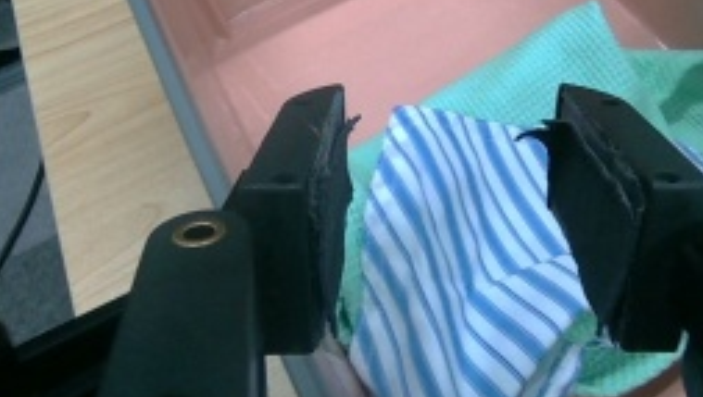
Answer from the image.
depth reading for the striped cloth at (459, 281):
18 centimetres
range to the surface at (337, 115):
11 centimetres
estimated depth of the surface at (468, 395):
16 centimetres
